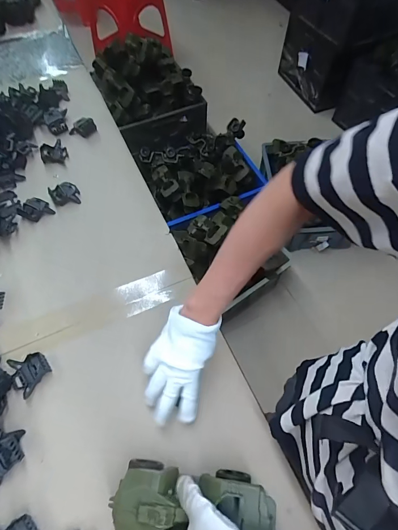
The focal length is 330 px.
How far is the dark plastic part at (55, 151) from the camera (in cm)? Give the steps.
Opposite edges: (39, 152), (68, 152)
Physical span ≈ 6.4 cm
Apparent span = 68 − 39 = 29 px
Distance = focal length × physical span ÷ apparent span = 330 × 6.4 ÷ 29 = 72.8 cm
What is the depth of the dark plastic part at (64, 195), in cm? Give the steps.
Opposite edges: (48, 193), (80, 193)
Physical span ≈ 6.7 cm
Apparent span = 80 − 48 = 32 px
Distance = focal length × physical span ÷ apparent span = 330 × 6.7 ÷ 32 = 69.1 cm
